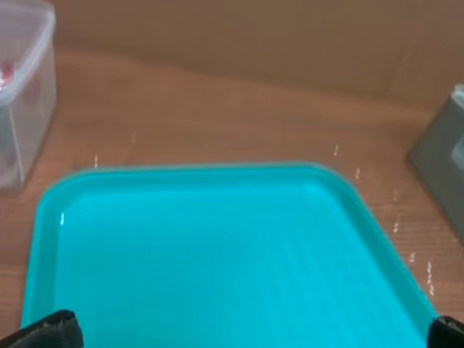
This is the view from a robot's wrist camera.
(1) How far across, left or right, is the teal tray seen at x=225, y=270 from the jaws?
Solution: Left by 2.5 centimetres
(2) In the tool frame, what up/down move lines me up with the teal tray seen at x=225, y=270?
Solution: Down by 11.3 centimetres
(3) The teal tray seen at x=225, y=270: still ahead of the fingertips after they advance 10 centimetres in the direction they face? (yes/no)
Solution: Yes
